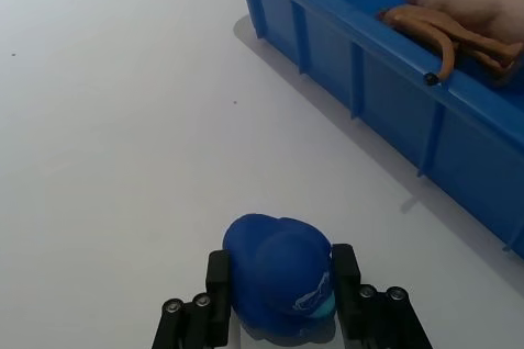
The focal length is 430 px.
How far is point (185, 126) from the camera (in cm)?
25.1
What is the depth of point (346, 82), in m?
0.22
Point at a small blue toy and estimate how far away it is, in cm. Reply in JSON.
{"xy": [278, 273], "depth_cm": 15.2}
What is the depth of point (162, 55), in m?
0.30
